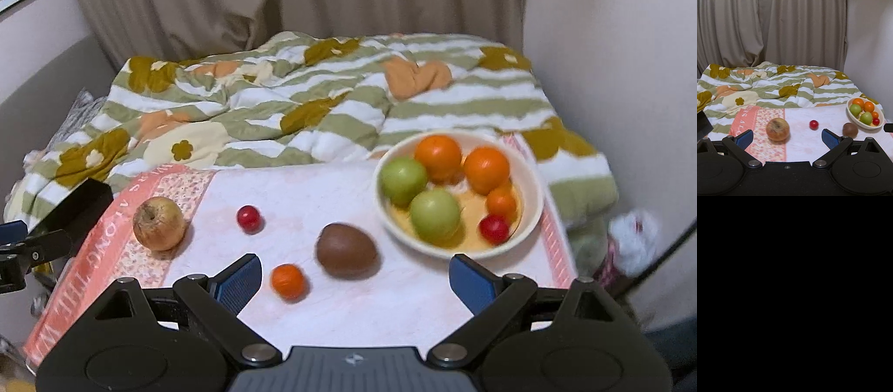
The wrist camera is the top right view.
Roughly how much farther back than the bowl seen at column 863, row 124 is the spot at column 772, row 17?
70.7 cm.
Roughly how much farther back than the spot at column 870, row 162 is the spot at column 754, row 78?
93.2 cm.
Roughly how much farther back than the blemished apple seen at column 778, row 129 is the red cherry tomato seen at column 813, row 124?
6.5 cm.
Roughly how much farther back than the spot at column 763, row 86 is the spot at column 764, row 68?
28.9 cm.
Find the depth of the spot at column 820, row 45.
137.7 cm.
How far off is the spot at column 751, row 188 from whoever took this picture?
3.7 cm.
